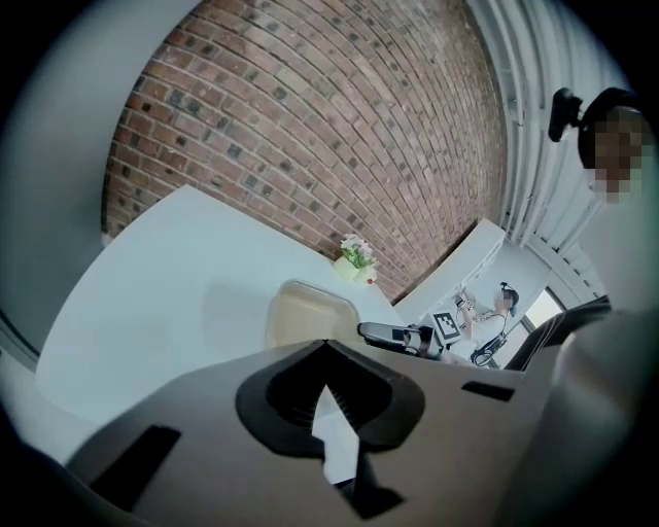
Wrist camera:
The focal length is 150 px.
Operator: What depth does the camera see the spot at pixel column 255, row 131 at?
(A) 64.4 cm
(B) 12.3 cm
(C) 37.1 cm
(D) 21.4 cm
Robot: C
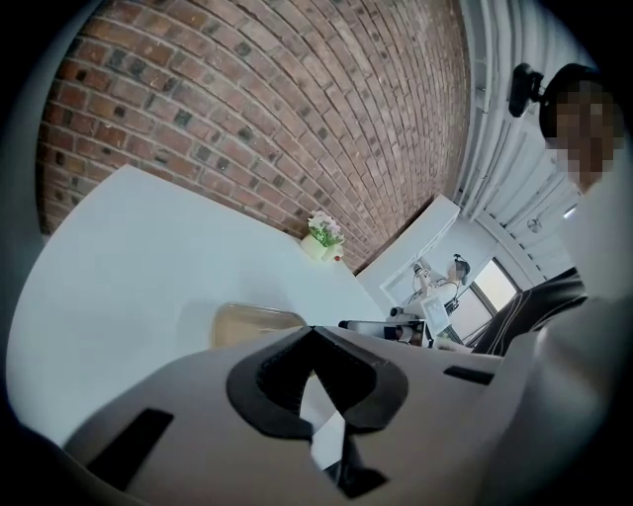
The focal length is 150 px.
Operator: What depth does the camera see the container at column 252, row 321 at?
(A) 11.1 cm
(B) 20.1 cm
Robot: B
